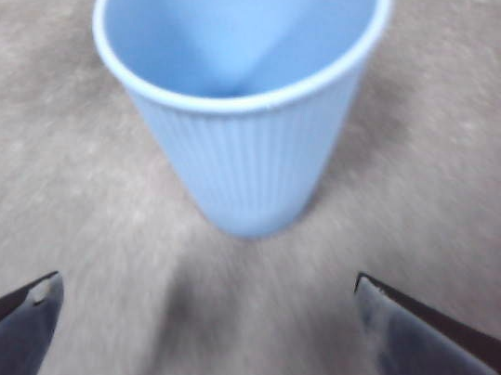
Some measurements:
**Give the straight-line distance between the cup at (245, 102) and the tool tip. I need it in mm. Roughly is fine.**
61 mm

